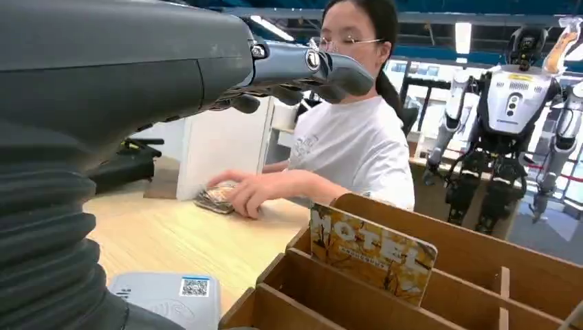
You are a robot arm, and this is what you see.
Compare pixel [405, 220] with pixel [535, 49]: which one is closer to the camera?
pixel [405, 220]

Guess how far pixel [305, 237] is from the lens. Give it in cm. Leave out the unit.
16.1

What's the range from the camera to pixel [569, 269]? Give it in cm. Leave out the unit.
13.4

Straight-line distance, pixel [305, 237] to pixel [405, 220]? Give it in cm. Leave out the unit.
5.6

